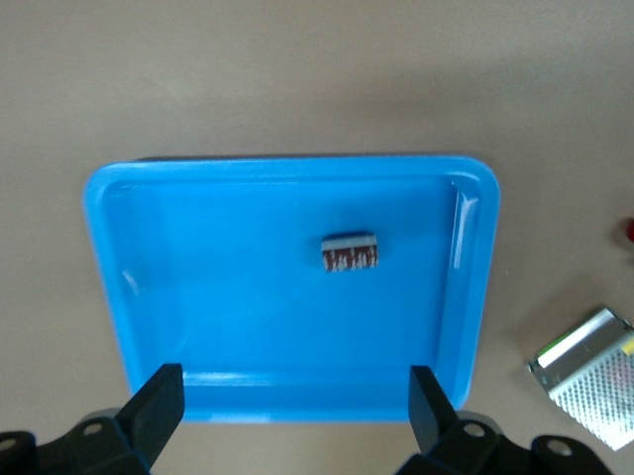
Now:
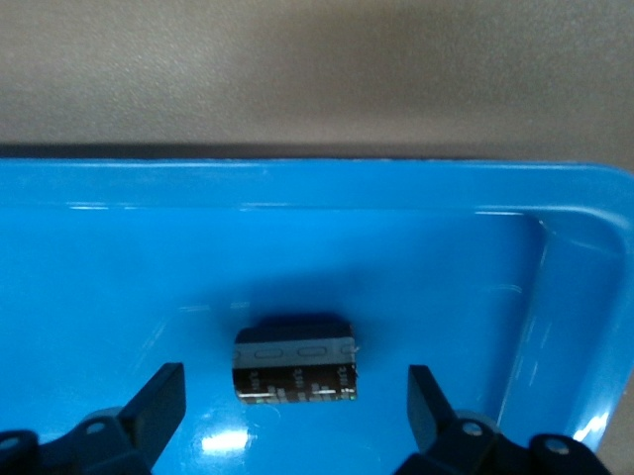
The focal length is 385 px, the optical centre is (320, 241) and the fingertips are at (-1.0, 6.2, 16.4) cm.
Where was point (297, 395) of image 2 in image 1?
[351, 261]
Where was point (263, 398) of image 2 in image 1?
[336, 264]
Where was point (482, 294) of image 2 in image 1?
[429, 218]
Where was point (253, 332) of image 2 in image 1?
[330, 235]
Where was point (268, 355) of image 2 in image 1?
[338, 243]
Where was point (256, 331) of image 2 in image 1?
[331, 235]
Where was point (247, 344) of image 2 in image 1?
[327, 241]
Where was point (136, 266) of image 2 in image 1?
[268, 209]
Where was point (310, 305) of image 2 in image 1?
[353, 225]
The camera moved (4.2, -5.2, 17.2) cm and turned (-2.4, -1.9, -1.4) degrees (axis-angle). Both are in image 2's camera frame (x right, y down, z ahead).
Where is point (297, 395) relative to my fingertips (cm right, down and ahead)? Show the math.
Same point in image 1: (351, 261)
Lens distortion: small
Corrected for the turn = (351, 261) rotated by (2.4, 1.9, 1.4) degrees = (364, 246)
Disparity in y = 246 − 395 = -149 px
Pixels from centre = 246 − 241 = 5 px
Depth = (focal length × move down − pixels from centre × move ahead) / disparity = (385 × (-5.2) − 5 × 17.2) / (-149) = (-2002 − 86) / (-149) = -2088 / (-149) = 14.0 cm
Right of the camera = (x − centre x) × depth / focal length = (297 − 320) × 14.0 / 385 = -0.8 cm
Down from the camera = (y − centre y) × depth / focal length = (395 − 241) × 14.0 / 385 = 5.6 cm
From the fingertips = (right, down, depth) − fingertips = (-0.8, 5.6, 14.0) − (-1.0, 6.2, 16.4) = (0.2, -0.6, -2.4) cm
If I closed now, would that point be between the fingertips? yes
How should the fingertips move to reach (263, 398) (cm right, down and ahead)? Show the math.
Same point in image 1: (336, 264)
Lens distortion: small
Corrected for the turn = (336, 264) rotated by (2.4, 1.9, 1.4) degrees = (348, 248)
Disparity in y = 248 − 398 = -150 px
Pixels from centre = 248 − 241 = 7 px
Depth = (focal length × move down − pixels from centre × move ahead) / disparity = (385 × (-5.2) − 7 × 17.2) / (-150) = (-2002 − 120.4) / (-150) = -2122.4 / (-150) = 14.1 cm
Right of the camera = (x − centre x) × depth / focal length = (263 − 320) × 14.1 / 385 = -2.1 cm
Down from the camera = (y − centre y) × depth / focal length = (398 − 241) × 14.1 / 385 = 5.7 cm
From the fingertips = (right, down, depth) − fingertips = (-2.1, 5.7, 14.1) − (-1.0, 6.2, 16.4) = (-1.1, -0.5, -2.3) cm
If I closed now, would that point be between the fingertips? yes
